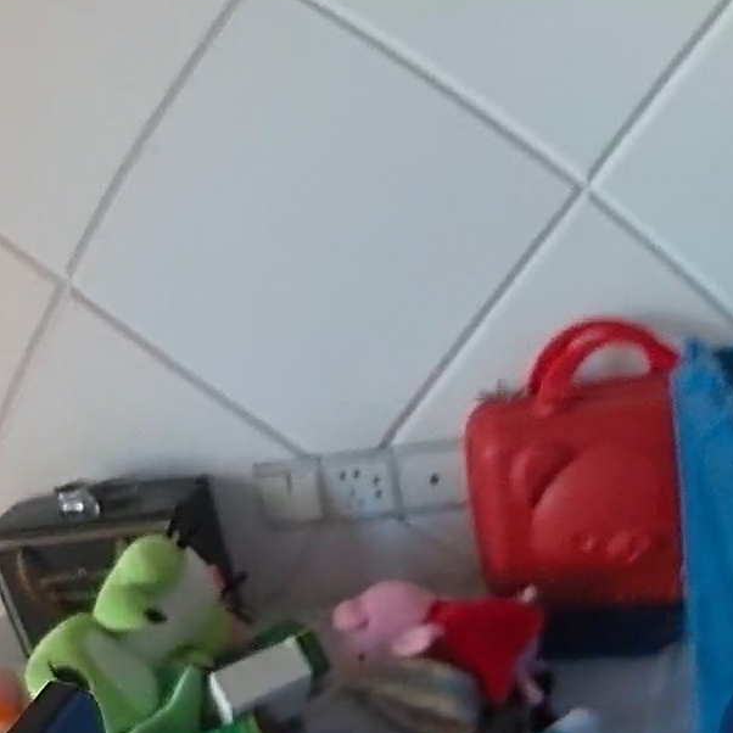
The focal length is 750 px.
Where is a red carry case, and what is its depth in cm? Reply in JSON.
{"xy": [581, 504], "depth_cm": 68.4}
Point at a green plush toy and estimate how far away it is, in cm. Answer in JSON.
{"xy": [136, 626], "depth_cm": 60.3}
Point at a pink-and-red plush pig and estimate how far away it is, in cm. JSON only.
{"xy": [429, 626], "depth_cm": 63.3}
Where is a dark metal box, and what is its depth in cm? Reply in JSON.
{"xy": [100, 541], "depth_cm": 77.7}
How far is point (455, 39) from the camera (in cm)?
68.6
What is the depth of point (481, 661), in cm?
62.9
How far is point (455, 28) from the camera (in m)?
0.682
